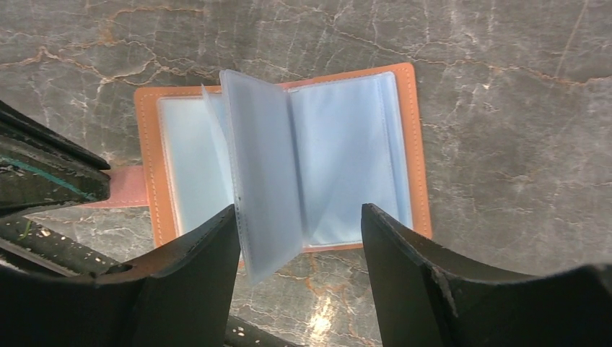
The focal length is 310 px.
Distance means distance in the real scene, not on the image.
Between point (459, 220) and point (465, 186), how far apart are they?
2.1 cm

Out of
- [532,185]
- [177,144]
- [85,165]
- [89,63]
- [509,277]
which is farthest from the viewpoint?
[89,63]

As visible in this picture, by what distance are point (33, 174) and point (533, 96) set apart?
0.248 m

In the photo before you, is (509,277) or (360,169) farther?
(360,169)

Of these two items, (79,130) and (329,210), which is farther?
(79,130)

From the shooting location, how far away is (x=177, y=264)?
78 millimetres

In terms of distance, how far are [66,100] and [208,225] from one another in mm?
168

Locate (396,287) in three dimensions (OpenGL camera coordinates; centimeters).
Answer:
(2.8, -3.4, -9.5)

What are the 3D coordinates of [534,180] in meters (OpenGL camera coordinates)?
(0.133, -0.003, -0.179)

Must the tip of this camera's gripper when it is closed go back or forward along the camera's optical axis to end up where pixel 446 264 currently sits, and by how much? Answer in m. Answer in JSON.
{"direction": "back", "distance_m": 0.073}

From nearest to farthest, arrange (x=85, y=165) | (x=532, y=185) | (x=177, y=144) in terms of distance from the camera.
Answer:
(x=85, y=165), (x=177, y=144), (x=532, y=185)

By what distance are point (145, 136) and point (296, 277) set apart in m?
0.119

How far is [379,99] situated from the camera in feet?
0.565

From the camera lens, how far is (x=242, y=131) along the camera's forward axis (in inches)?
5.21

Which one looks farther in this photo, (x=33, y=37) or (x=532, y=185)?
(x=33, y=37)

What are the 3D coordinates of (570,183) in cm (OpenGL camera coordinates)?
(15.3, -0.5, -17.7)

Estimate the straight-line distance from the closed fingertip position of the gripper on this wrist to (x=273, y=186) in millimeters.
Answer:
18

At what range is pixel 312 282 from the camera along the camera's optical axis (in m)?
0.196

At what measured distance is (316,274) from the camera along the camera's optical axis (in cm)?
19.5

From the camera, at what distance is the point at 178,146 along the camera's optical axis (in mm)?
158

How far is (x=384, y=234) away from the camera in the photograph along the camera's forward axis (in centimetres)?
10.8

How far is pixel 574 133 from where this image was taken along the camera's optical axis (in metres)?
0.176

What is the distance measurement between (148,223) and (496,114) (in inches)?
8.90

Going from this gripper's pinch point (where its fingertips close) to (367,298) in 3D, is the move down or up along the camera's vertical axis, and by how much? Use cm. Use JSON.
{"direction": "down", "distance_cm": 5.9}

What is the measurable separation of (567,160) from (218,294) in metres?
0.200

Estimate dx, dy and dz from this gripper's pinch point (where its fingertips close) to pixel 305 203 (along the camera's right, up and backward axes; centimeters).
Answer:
(0.2, 0.1, -2.7)

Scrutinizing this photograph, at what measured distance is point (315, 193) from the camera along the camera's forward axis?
17.5 centimetres
